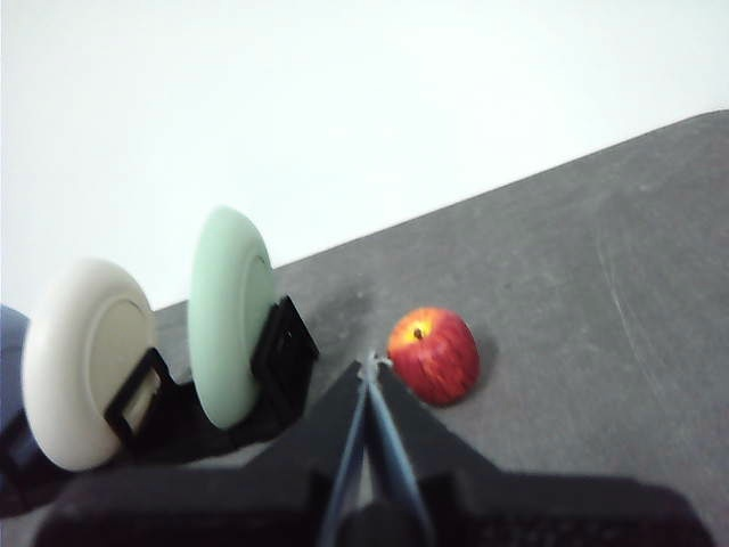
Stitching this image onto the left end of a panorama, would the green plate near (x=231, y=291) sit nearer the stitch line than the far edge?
no
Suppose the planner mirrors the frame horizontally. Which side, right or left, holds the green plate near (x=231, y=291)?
right
